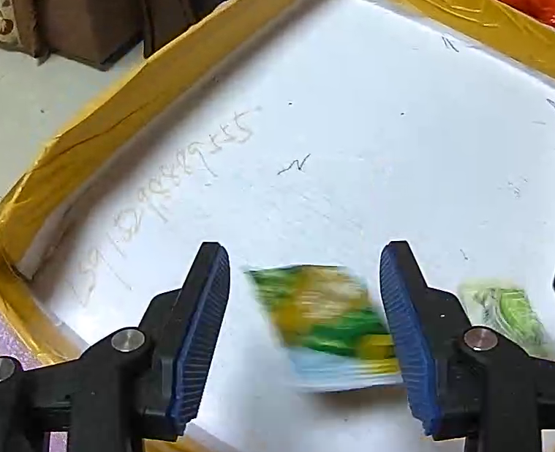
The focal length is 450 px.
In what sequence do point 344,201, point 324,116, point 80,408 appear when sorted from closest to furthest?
point 80,408 < point 344,201 < point 324,116

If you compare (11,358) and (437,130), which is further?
(437,130)

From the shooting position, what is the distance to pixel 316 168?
0.22 metres

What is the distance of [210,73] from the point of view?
0.24 metres

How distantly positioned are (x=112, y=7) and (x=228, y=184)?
4.222 feet

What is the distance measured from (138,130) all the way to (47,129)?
1.24m

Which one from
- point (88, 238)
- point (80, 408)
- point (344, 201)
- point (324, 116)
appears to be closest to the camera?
point (80, 408)

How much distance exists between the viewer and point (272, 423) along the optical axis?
0.16 meters

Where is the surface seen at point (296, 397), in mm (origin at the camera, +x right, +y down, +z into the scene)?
(6, 65, 163)

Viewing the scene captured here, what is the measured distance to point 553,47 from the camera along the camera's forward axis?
10.09 inches

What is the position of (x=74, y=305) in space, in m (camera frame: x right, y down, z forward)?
(-0.084, 0.036, 0.173)

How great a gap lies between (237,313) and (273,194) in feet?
0.20

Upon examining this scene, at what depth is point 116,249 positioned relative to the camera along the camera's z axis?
188 mm

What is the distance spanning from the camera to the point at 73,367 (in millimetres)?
81

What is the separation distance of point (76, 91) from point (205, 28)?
1316mm

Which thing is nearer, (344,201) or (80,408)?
(80,408)

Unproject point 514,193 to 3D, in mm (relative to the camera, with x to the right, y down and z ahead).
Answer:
(129, -14, 222)

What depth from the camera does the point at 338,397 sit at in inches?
6.45

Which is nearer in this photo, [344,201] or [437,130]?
[344,201]

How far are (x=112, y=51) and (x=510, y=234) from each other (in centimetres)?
144.2

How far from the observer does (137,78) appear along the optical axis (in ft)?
0.62

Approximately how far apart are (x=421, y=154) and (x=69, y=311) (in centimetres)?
18.9

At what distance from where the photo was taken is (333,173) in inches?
8.69
